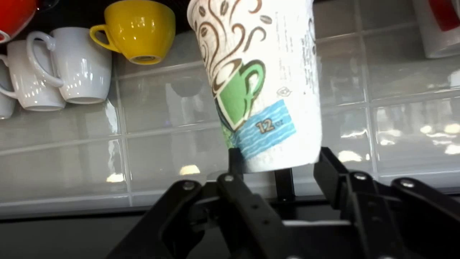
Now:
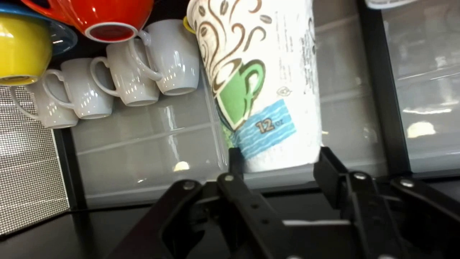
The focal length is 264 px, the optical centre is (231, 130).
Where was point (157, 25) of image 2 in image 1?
[63, 31]
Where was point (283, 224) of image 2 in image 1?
on the gripper
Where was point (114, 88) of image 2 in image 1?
[12, 89]
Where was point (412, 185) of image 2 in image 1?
on the gripper
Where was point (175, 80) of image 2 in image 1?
[80, 88]
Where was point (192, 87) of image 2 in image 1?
[98, 97]
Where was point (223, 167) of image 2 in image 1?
[131, 180]
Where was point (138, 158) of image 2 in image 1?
[41, 167]
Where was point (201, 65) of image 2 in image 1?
[115, 75]
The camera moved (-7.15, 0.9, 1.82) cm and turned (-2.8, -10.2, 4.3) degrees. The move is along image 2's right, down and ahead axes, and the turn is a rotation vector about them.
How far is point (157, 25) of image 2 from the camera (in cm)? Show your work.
In image 1: (63, 31)
Lens distortion: small
Without the rotation = (63, 31) rotated by (2.8, 10.2, -4.3) degrees = (114, 36)
Shift in x = 114 - 157 = -43 px
Pixels from centre = 114 - 231 = -117 px
Depth = (focal length · move right - pixels from centre · move ahead) / shift = (264 · (-7.15) - (-117) · 1.82) / (-43) = (-1887.6 - (-212.94)) / (-43) = -1674.66 / (-43) = 38.9 cm
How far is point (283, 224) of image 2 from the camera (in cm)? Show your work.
In image 1: it moves with the camera, so can't triangulate
Estimated depth ≈ 8.6 cm
